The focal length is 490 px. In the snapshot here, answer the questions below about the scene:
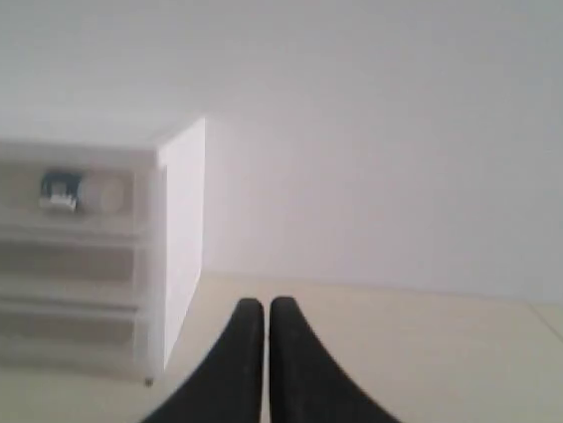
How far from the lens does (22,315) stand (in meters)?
0.445

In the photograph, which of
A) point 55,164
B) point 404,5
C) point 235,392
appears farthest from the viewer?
point 404,5

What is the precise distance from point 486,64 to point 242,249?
38.5cm

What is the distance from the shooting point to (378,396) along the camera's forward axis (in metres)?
0.480

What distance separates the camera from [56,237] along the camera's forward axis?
425 mm

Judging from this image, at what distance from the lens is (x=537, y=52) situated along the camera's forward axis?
1.935ft

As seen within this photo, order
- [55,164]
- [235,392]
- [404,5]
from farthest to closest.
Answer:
[404,5] > [55,164] > [235,392]

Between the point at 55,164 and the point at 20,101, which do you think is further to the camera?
the point at 20,101

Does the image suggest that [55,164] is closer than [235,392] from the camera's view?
No

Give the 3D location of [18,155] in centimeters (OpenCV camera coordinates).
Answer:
(-21.1, -4.5, 39.2)

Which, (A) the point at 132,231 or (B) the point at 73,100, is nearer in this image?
(A) the point at 132,231

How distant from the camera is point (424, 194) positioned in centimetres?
64.6

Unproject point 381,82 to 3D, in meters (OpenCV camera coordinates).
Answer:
(0.122, -0.158, 0.600)

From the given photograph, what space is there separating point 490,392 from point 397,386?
93 millimetres

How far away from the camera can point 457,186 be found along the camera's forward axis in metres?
0.642

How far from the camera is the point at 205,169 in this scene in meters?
0.636

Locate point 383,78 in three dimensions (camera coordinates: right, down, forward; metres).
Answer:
(0.124, -0.163, 0.599)

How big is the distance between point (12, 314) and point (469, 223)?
0.541m

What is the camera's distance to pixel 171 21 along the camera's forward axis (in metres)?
0.574

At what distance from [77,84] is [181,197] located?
0.749 feet

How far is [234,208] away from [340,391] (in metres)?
0.582

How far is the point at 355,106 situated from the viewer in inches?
24.00
